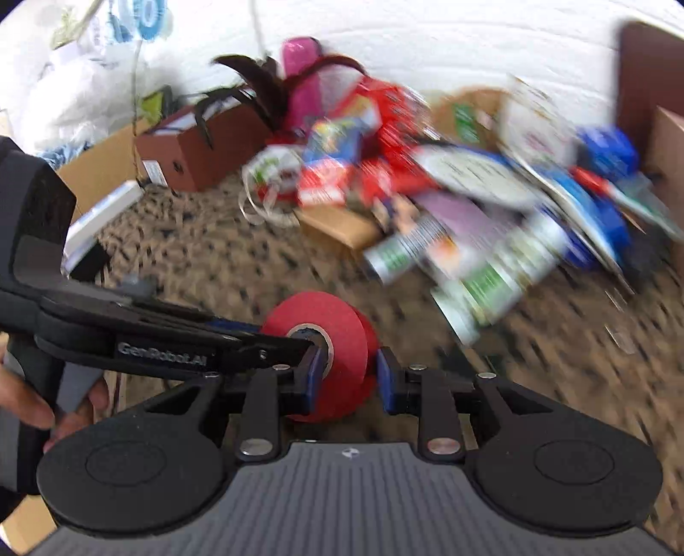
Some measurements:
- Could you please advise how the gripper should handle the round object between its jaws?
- Close the jaws evenly around its sides and grip it gently but firmly so that it doesn't roll away.
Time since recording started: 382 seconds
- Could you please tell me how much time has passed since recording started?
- 382 seconds
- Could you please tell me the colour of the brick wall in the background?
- White
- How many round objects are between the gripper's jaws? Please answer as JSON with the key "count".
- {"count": 1}
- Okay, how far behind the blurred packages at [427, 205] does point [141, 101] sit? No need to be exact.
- It's 46 cm farther away.
